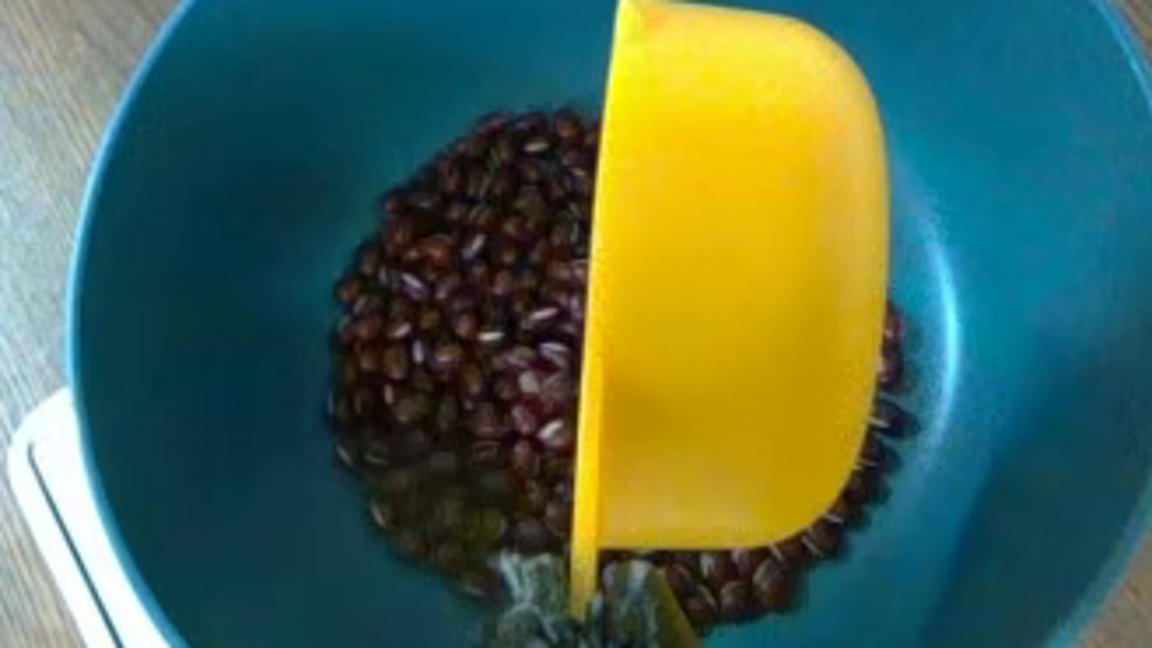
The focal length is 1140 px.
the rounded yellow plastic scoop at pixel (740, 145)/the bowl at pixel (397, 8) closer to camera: rounded yellow plastic scoop
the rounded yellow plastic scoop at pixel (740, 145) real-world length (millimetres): 53
